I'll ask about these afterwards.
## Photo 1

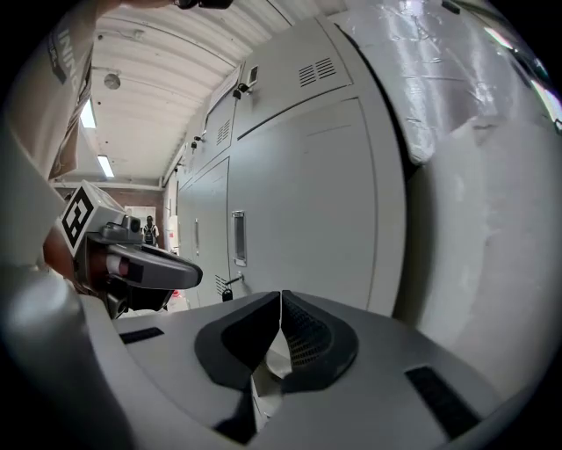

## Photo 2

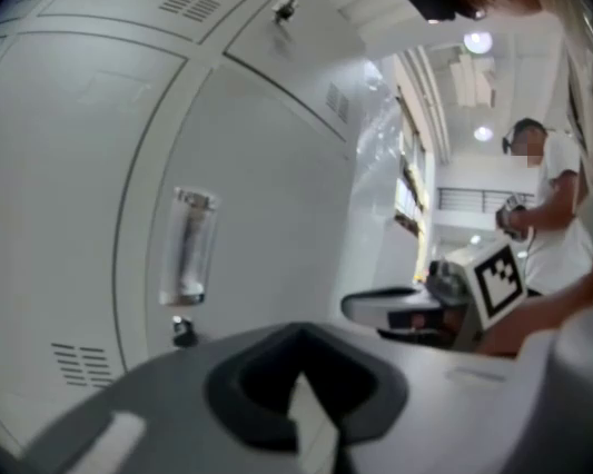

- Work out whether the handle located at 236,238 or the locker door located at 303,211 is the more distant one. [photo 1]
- I'd go with the handle.
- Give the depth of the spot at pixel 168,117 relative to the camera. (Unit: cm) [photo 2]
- Its depth is about 12 centimetres.
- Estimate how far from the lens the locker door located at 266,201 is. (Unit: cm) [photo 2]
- Its depth is about 21 centimetres.
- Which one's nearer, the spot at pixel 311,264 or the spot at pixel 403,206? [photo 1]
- The spot at pixel 403,206 is nearer.
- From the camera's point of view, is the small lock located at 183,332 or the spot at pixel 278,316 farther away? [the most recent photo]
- The spot at pixel 278,316 is the more distant one.
